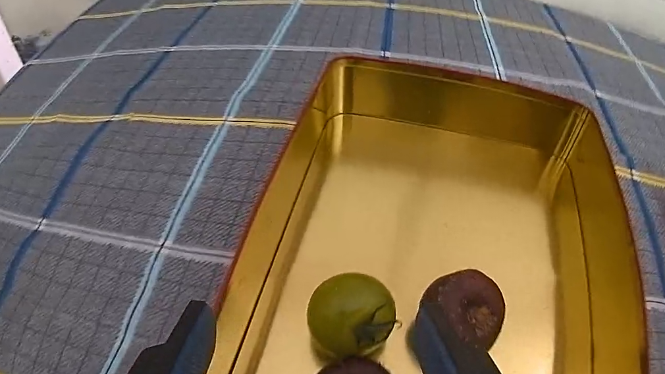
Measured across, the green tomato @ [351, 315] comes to 3.6 centimeters.
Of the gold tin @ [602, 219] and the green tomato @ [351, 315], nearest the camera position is the green tomato.
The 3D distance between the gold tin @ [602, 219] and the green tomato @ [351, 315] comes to 15.3 centimeters.
